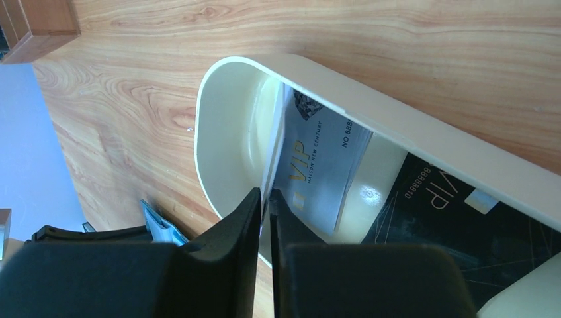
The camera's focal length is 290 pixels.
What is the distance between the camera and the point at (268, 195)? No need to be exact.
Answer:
0.16 meters
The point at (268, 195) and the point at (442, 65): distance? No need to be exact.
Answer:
0.10 meters
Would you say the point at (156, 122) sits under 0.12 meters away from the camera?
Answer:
No
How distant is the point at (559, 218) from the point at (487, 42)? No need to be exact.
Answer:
0.06 meters
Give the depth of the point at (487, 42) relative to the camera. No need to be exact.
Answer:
0.10 meters
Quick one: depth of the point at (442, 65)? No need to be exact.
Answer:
0.11 meters
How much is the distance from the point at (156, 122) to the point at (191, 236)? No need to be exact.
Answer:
0.13 meters
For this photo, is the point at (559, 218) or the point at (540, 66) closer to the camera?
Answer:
The point at (559, 218)
